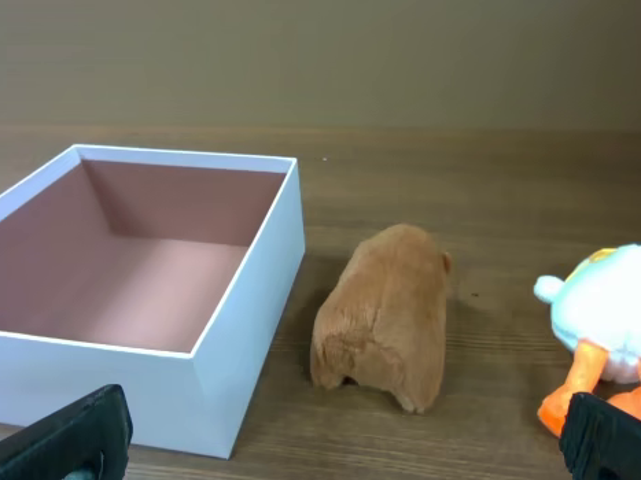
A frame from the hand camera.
If the arm slides the white plush toy at pixel (627, 327) to the left in the image, does that move it toward or away from the brown plush at pixel (378, 331)?
Answer: Toward
If the gripper's lateral error is its position minus the white plush toy at pixel (627, 327)'s, with rightward positive in the camera view, is that error negative or positive?
Answer: Negative
